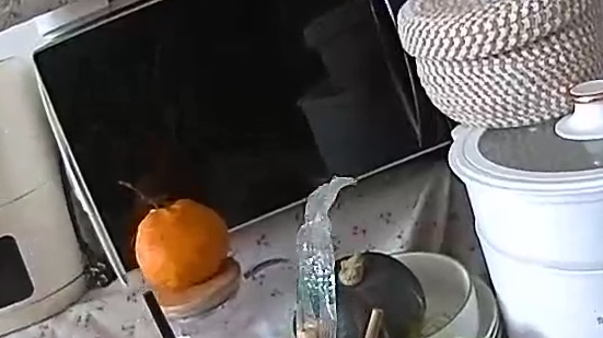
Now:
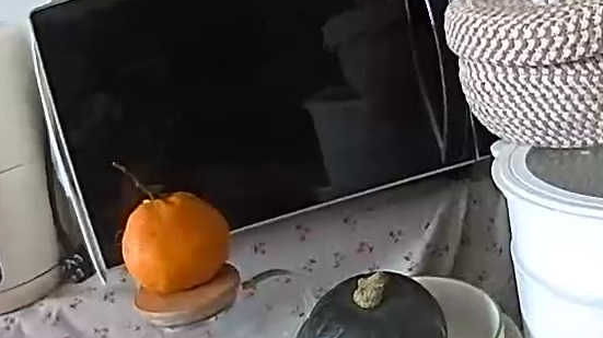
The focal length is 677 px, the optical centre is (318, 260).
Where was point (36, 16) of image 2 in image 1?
[39, 56]
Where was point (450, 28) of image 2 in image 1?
[402, 32]
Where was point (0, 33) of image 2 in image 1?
[9, 72]
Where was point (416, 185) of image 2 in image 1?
[399, 169]
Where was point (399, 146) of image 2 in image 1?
[379, 135]
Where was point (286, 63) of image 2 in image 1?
[266, 73]
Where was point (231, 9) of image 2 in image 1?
[211, 30]
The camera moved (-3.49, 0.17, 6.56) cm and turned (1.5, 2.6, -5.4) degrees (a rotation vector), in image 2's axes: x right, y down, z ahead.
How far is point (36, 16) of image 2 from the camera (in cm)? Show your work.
Same point in image 1: (39, 56)
Lens distortion: too large to triangulate
Depth by eye: about 49.6 cm
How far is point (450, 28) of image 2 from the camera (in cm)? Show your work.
Same point in image 1: (402, 32)
Lens distortion: too large to triangulate
Depth by eye: about 45.1 cm
